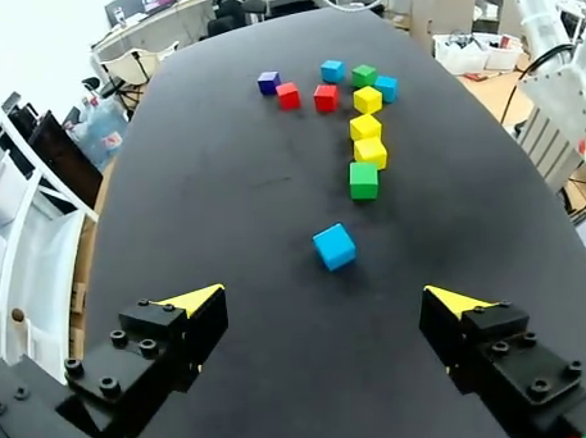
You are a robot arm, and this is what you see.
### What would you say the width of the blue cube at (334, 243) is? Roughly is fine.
approximately 3 cm

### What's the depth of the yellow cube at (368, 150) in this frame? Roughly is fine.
approximately 31 cm

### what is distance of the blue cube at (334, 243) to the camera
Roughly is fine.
approximately 25 cm

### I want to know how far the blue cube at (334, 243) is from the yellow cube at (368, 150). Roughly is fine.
approximately 12 cm

